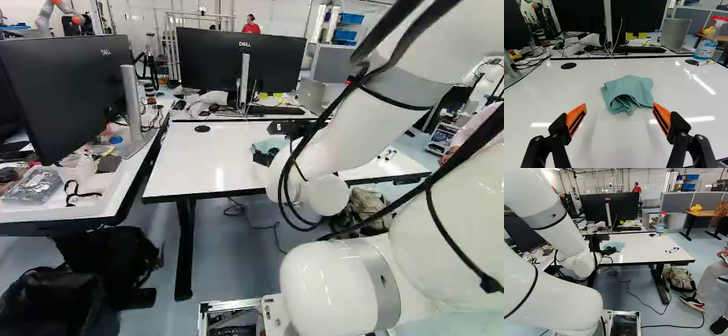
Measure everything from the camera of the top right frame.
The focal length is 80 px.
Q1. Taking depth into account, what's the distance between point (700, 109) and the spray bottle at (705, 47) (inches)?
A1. Straight line: 21 inches.

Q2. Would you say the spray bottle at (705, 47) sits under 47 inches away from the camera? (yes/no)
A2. yes

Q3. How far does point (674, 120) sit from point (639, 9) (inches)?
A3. Approximately 26 inches.

